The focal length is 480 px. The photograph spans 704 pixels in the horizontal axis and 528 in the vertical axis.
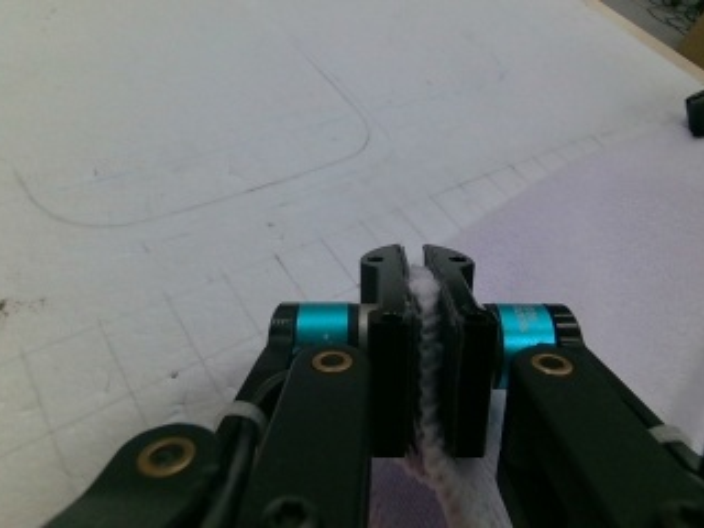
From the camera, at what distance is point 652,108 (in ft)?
1.10

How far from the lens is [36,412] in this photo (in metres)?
0.12

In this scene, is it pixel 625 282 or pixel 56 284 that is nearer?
pixel 56 284

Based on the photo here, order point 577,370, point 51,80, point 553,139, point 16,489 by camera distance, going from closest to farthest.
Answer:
point 577,370 → point 16,489 → point 51,80 → point 553,139

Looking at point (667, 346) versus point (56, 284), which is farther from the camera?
point (667, 346)

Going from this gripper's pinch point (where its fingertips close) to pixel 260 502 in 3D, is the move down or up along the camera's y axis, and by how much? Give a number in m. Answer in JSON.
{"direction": "down", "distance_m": 0.018}

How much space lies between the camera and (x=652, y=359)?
0.552 ft

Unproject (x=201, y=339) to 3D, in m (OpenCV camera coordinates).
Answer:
(-0.045, 0.023, 0.143)

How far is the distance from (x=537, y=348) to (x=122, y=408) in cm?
10.7

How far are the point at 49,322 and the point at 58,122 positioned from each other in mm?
89

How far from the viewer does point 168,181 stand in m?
0.18

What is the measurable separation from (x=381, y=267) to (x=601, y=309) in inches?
4.80

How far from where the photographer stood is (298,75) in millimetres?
241

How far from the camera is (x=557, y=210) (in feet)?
0.68

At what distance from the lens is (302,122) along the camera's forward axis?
0.720ft

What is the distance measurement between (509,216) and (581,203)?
35 millimetres

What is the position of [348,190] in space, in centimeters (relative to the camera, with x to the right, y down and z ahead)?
(-0.1, -3.1, 19.9)

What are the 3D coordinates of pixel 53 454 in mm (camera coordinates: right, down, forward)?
(-72, 46, 116)

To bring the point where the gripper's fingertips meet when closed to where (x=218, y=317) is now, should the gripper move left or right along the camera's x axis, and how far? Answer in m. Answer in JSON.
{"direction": "left", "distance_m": 0.054}

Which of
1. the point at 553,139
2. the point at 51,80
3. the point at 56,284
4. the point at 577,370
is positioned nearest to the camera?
the point at 577,370

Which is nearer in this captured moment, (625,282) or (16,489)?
(16,489)

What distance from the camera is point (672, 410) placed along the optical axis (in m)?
0.16

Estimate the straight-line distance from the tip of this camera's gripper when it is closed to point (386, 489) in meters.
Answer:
0.05

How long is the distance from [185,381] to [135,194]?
0.07 m

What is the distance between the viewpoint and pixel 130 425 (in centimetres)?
12.4

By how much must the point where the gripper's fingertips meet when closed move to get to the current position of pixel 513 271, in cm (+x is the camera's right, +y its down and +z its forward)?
(4.8, -0.3, 6.8)

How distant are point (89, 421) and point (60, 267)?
51 millimetres
